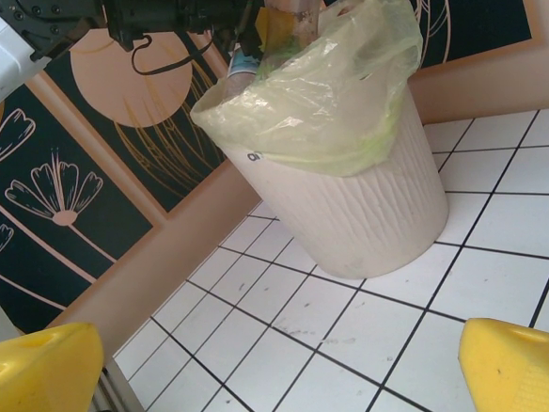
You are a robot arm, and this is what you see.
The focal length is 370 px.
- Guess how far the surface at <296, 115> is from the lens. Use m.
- 0.34 m
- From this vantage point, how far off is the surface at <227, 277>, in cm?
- 70 cm
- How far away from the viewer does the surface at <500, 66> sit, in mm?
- 583 mm
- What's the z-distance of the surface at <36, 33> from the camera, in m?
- 0.29 m
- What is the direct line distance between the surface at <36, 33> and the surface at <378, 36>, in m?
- 0.29 m
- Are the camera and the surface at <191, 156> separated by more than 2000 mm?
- Nope
